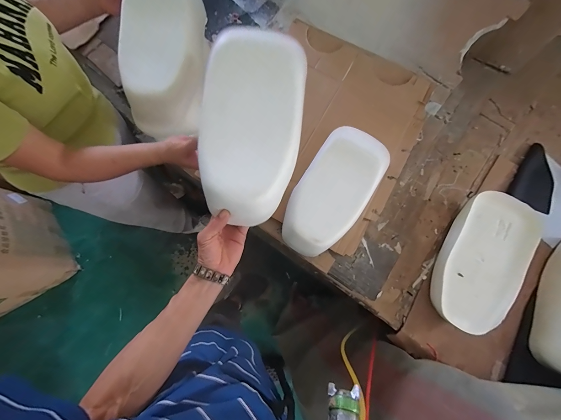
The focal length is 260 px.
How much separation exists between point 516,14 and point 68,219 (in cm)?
201.8

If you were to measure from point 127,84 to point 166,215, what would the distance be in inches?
22.24

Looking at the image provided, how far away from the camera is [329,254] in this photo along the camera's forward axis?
725mm

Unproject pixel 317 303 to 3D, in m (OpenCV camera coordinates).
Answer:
(0.193, 0.482, 1.314)

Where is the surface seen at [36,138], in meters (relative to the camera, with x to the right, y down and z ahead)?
(-0.411, -0.121, 0.432)

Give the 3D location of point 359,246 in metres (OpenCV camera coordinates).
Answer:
(0.231, 0.106, 0.748)

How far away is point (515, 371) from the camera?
693mm

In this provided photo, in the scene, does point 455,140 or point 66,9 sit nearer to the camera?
point 66,9

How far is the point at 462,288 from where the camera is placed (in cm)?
67.4

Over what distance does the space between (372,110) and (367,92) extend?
0.06 metres

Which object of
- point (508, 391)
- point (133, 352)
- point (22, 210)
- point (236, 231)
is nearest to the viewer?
point (133, 352)

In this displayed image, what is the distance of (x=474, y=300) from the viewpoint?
26.02 inches

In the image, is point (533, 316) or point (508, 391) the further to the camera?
point (533, 316)

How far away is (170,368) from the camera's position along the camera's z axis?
0.40 m

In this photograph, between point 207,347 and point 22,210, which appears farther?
point 22,210

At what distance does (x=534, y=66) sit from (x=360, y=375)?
123.0cm

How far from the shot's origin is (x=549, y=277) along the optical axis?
729mm

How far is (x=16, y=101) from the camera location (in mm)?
440

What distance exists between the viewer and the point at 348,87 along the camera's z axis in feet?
2.65

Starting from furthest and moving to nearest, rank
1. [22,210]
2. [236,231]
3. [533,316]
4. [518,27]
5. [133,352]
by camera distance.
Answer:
1. [22,210]
2. [518,27]
3. [533,316]
4. [236,231]
5. [133,352]

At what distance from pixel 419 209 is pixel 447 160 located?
201 mm

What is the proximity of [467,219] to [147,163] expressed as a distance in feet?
2.64

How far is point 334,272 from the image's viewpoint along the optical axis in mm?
738
